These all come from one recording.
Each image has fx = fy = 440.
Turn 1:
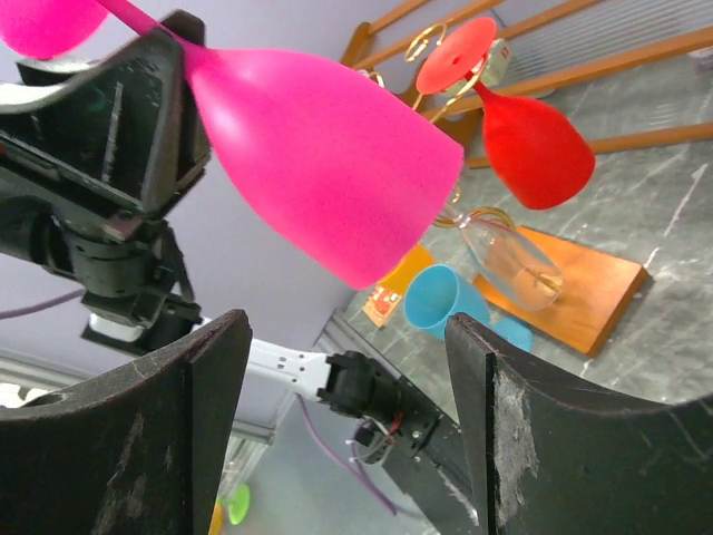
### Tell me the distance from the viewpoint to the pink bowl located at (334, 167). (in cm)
It's roughly 16 cm from the lens.

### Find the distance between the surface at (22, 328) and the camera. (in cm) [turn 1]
The camera is 70 cm from the surface at (22, 328).

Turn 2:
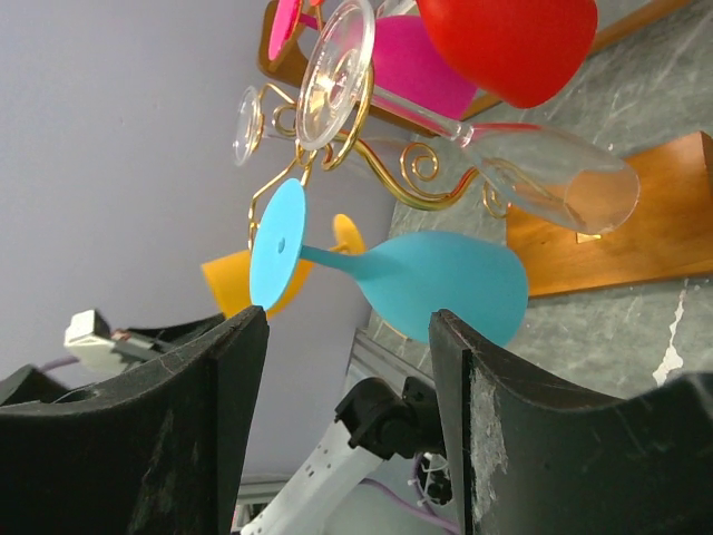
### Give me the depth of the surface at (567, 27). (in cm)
26 cm.

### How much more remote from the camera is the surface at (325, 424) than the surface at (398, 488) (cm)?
Around 20 cm deeper.

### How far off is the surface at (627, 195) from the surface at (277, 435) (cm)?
Around 72 cm.

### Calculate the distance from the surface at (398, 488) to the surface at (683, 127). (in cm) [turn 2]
Best guess: 58 cm.

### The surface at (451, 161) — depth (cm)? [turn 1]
The depth is 17 cm.

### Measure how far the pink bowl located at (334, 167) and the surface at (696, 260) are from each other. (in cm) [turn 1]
That's roughly 48 cm.

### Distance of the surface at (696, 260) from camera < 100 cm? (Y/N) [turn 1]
Y

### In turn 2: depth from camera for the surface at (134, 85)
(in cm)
Close to 62 cm.

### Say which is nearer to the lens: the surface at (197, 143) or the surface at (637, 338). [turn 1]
The surface at (197, 143) is the nearer one.

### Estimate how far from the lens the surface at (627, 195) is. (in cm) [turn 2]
Depth: 29 cm.

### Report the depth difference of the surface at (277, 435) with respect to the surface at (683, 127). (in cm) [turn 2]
41 cm behind.

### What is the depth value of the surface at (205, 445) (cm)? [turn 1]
It's about 10 cm away.

